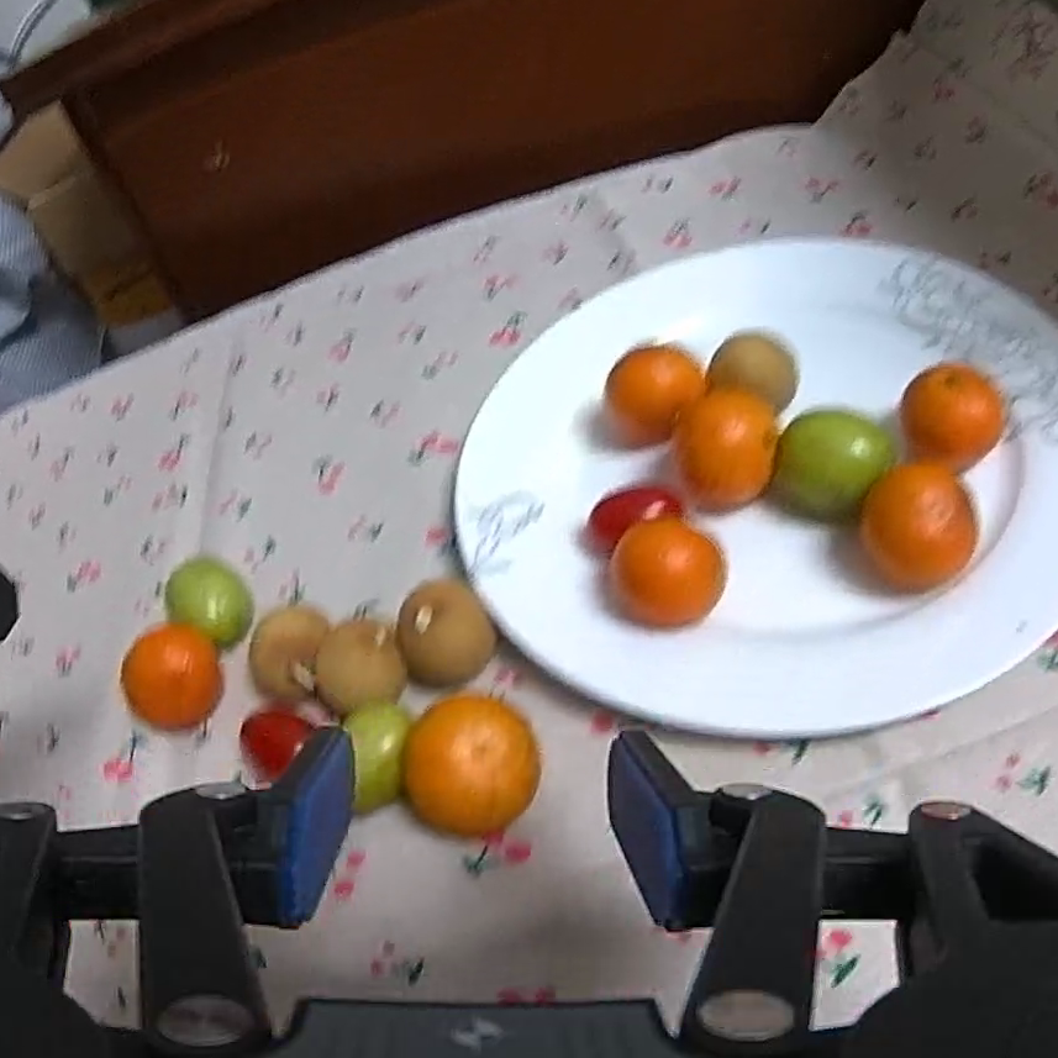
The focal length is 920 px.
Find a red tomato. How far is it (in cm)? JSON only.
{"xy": [641, 503], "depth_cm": 25.3}
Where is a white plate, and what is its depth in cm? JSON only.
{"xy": [805, 648], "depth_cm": 21.9}
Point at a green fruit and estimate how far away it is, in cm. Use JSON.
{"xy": [832, 458], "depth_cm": 23.3}
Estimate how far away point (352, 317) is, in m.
0.410
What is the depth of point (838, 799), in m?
0.196
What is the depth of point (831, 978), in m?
0.168
